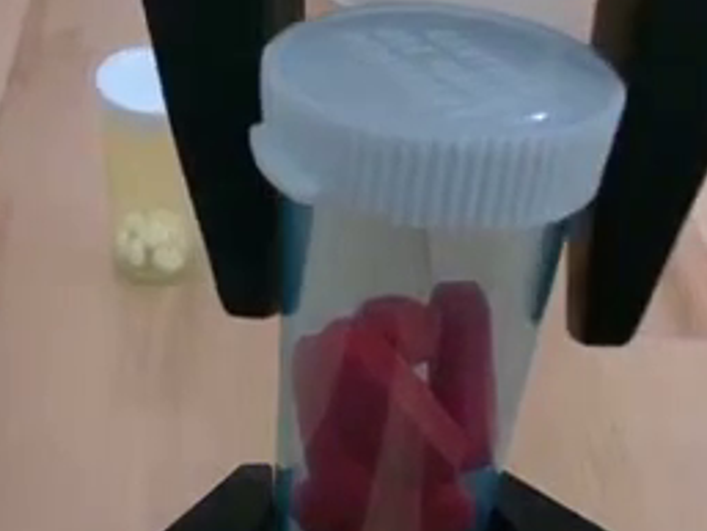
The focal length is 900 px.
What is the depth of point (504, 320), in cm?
7.6
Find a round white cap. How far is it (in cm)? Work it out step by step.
Pixel: (444, 108)
Edges: (262, 94), (608, 138)
Apparent size = sqrt((608 - 262)^2 + (138 - 94)^2) = 349 px
True size ≈ 2.7 cm
Depth = focal length * true size / apparent size = 900 * 2.7 / 349 = 7.0 cm
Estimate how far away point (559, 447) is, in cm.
23.7
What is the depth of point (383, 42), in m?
0.074
